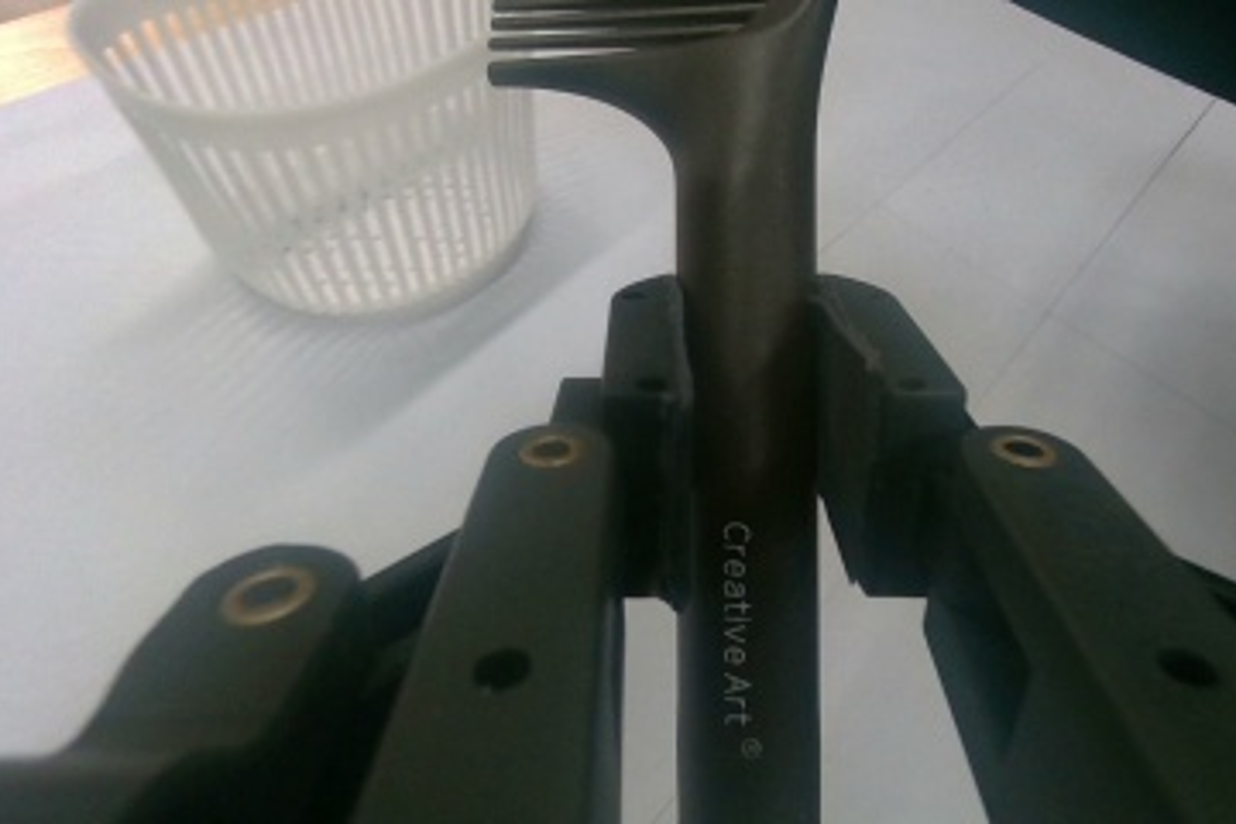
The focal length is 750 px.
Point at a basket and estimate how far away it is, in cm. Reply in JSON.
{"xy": [341, 145], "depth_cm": 20.9}
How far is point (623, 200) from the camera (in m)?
0.331
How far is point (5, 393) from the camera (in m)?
0.242
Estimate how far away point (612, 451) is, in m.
0.080
